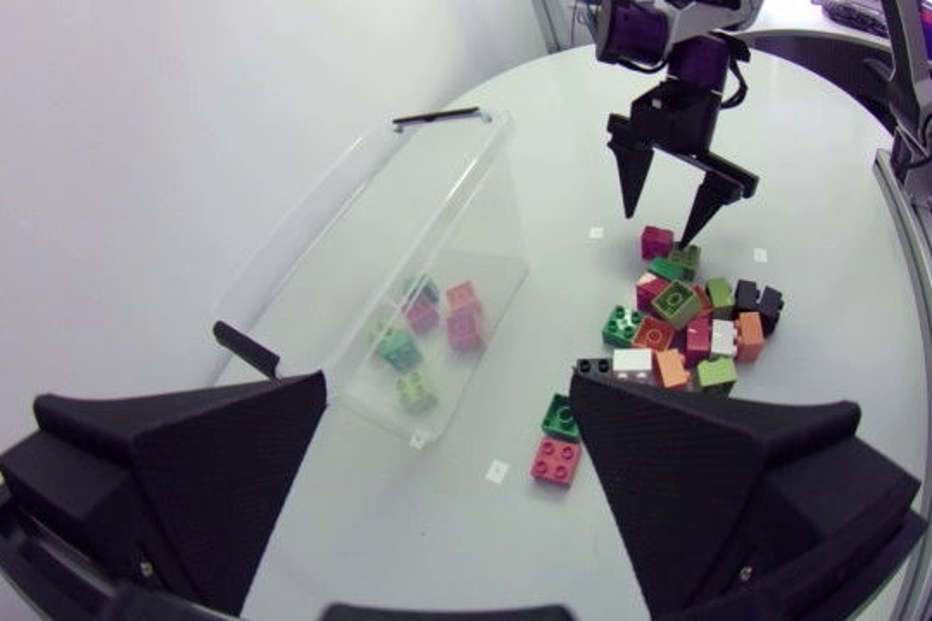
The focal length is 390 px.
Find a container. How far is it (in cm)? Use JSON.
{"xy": [406, 199], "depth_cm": 46.5}
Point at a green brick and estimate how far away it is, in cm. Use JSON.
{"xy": [625, 318], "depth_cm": 32.4}
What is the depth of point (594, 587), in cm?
20.5
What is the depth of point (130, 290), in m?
0.422
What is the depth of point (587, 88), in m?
0.676
